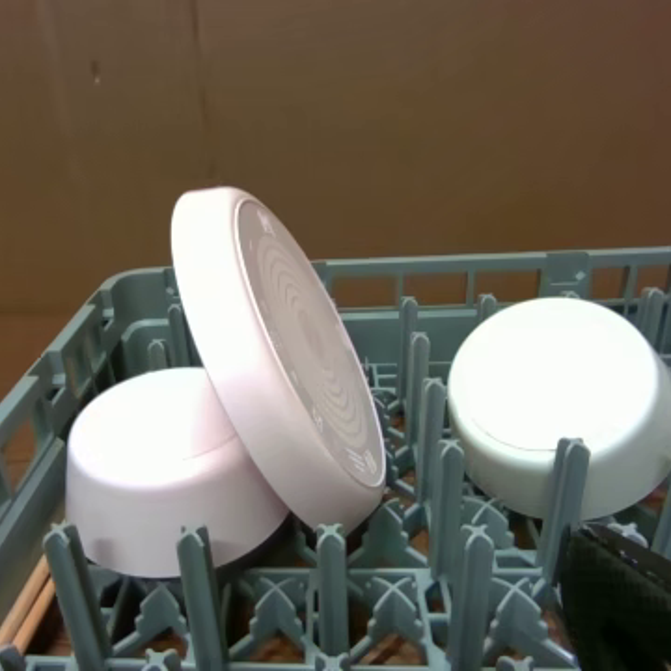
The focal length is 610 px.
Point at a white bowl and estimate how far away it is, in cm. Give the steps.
Location: (560, 373)
Opposite edges: (527, 302), (605, 516)
Size in pixels = √((605 − 527)² + (516 − 302)²) = 228 px
Actual size ≈ 11.3 cm
Depth = focal length × actual size / size in pixels = 610 × 11.3 / 228 = 30.2 cm
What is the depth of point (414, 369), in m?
0.397
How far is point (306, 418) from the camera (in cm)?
23.2
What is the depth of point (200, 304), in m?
0.228
